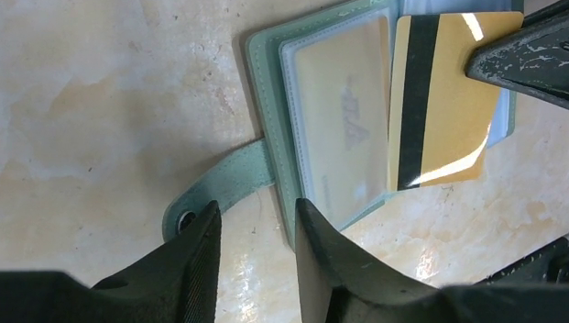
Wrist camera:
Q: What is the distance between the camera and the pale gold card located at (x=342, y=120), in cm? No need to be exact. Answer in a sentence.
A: The pale gold card located at (x=342, y=120) has a depth from the camera of 17 cm.
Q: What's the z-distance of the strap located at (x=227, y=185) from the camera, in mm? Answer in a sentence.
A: The z-distance from the camera to the strap located at (x=227, y=185) is 159 mm.
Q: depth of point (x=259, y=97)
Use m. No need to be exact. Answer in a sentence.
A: The estimated depth of point (x=259, y=97) from the camera is 0.15 m.
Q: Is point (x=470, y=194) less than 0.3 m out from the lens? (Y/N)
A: Y.
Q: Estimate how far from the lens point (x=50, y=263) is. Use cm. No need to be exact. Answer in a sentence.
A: The estimated depth of point (x=50, y=263) from the camera is 13 cm.
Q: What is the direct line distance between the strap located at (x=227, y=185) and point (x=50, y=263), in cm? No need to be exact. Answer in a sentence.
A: The distance separating the strap located at (x=227, y=185) and point (x=50, y=263) is roughly 7 cm.
